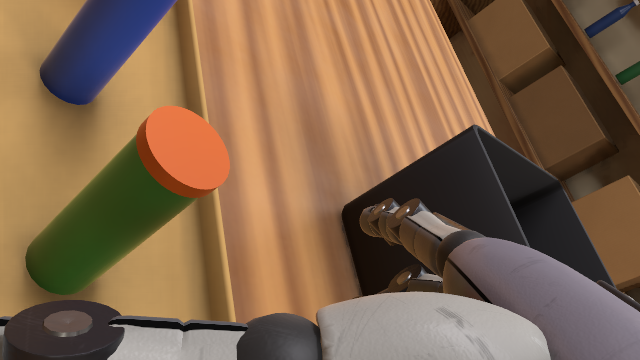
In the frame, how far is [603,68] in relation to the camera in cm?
258.7

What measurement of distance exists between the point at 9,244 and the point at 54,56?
8.4cm

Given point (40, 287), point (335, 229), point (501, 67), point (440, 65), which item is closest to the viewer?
point (40, 287)

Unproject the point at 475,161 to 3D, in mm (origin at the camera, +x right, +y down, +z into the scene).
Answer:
(89, -11, 290)

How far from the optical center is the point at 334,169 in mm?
380

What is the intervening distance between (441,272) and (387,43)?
542mm

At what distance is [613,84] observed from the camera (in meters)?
2.54

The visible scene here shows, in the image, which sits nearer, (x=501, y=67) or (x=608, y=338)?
(x=608, y=338)

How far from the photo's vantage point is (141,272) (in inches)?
8.35

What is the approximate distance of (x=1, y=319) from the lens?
65 mm

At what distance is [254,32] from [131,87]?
15.7 cm

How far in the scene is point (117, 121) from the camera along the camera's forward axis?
0.24 m

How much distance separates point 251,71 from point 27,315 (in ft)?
1.03

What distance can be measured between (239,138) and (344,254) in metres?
0.10

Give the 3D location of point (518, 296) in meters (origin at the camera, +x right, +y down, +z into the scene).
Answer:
(0.033, 0.020, 0.085)

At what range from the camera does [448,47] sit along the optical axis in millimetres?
860

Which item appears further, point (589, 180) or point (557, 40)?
point (557, 40)

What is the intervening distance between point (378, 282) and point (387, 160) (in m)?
0.16

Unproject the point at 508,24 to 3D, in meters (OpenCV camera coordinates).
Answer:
(1.145, -0.945, 3.099)

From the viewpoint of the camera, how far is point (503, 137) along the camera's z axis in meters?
3.34

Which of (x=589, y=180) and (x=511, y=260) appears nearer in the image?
(x=511, y=260)

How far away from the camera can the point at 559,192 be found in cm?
39.9

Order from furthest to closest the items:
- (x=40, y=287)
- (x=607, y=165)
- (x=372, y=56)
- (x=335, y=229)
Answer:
1. (x=607, y=165)
2. (x=372, y=56)
3. (x=335, y=229)
4. (x=40, y=287)
